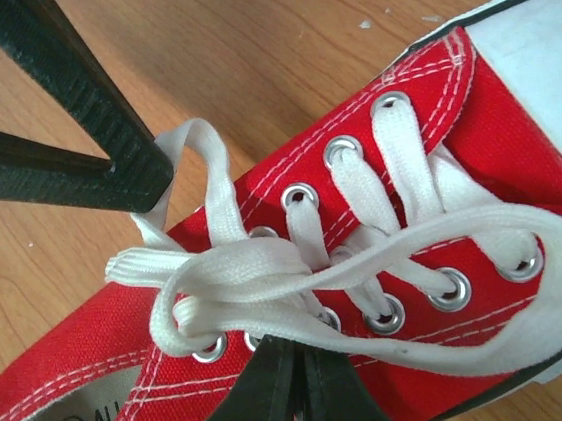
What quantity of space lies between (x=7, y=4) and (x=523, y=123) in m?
0.109

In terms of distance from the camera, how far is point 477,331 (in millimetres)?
83

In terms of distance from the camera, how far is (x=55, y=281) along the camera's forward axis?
0.181 meters

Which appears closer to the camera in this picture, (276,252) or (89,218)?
(276,252)

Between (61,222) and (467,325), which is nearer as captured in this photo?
(467,325)

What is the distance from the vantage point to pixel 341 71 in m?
0.150

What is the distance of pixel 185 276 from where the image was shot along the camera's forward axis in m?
0.079

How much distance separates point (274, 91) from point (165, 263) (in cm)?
8.9

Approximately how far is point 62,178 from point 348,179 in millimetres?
69

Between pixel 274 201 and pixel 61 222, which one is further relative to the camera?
pixel 61 222

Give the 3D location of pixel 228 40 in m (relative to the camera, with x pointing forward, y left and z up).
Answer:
(0.172, 0.023, 0.075)

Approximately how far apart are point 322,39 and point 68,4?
0.151 meters

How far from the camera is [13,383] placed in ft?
0.367

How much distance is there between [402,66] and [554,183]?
4.6cm

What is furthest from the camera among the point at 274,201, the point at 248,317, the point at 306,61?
the point at 306,61

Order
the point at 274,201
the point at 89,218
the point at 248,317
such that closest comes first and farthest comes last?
1. the point at 248,317
2. the point at 274,201
3. the point at 89,218

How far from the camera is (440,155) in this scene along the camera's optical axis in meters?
0.092

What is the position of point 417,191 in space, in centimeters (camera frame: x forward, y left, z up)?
(9.0, -3.2, 0.4)

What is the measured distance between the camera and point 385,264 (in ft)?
0.278

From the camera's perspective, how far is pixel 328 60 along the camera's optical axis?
0.153m

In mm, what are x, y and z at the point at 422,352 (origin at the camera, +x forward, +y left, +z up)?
(73, -27, -27)

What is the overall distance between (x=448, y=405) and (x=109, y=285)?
0.094 meters

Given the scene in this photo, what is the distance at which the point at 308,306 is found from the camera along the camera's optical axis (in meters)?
0.086
